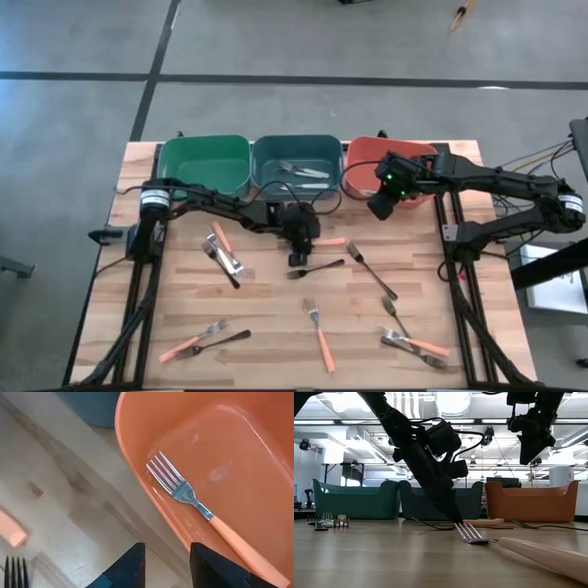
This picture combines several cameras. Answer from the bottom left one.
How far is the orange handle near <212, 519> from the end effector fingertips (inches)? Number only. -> 7
